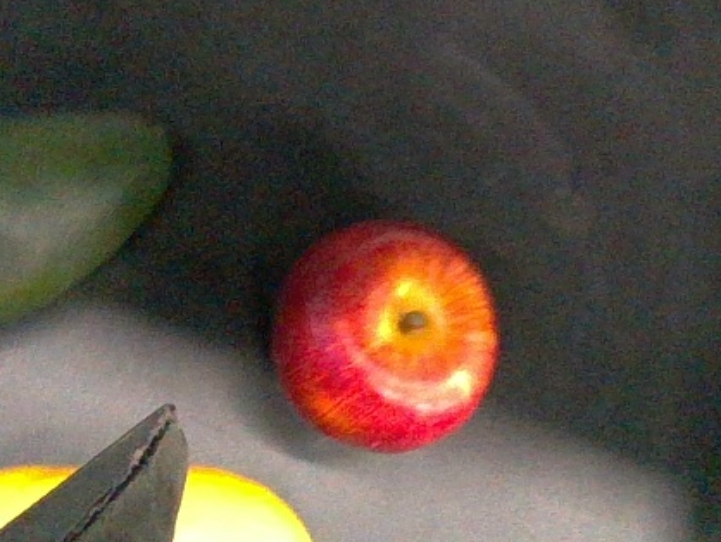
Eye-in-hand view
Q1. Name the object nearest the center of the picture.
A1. a red apple

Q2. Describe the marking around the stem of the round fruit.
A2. yellow-orange streaks radiating outward

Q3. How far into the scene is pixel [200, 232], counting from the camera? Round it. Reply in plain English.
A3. From where the picture was taken, pixel [200, 232] is about 11 inches away.

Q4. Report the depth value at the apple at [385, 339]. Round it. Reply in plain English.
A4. From the viewpoint of this photo, the apple at [385, 339] is 9 inches away.

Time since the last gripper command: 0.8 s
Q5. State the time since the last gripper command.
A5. 0.8 s

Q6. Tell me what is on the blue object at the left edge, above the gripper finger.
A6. That object is green, not blue; nothing is on it

